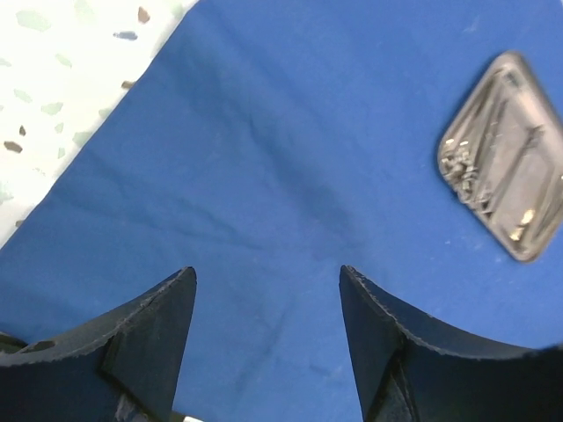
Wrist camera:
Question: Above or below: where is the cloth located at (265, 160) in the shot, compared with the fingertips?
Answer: In the shot, the cloth located at (265, 160) is above the fingertips.

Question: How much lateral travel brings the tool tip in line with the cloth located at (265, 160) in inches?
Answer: Looks like 0.4 inches left.

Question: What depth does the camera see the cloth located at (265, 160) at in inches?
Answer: It's roughly 11.7 inches from the lens.

